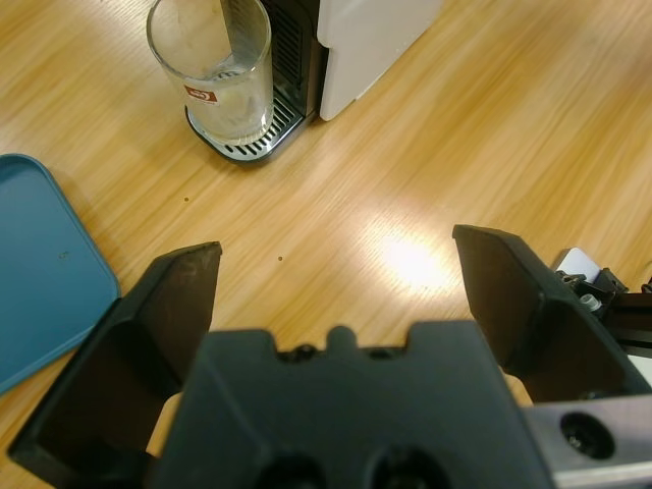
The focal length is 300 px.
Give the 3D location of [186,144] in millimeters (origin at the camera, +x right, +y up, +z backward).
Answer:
(-133, 109, -275)

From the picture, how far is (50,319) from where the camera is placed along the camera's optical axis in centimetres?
24.3

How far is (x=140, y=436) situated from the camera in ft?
0.250

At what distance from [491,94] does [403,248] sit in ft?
0.665

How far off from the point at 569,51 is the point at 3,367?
0.660m

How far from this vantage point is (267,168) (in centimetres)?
28.4

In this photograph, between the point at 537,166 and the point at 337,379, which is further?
the point at 537,166

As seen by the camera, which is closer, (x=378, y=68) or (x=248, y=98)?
(x=248, y=98)

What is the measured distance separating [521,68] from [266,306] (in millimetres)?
384

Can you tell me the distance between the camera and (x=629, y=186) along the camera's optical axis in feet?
1.141

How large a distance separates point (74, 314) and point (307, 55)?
0.883ft

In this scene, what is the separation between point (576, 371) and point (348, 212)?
0.239 meters

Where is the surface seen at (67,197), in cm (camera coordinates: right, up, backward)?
(-22.6, 5.7, -25.5)

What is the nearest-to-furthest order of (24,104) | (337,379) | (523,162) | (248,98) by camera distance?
(337,379), (248,98), (24,104), (523,162)

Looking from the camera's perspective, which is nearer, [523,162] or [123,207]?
[123,207]

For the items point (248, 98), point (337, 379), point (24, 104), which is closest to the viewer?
point (337, 379)

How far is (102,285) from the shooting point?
0.252 meters

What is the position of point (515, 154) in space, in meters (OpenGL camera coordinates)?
(0.199, 0.119, -0.327)

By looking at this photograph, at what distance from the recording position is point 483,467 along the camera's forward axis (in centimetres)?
3.8

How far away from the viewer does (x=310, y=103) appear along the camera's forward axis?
0.832ft

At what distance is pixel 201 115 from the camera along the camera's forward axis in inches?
8.51

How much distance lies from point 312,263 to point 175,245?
0.121m

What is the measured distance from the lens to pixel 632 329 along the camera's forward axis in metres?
0.247
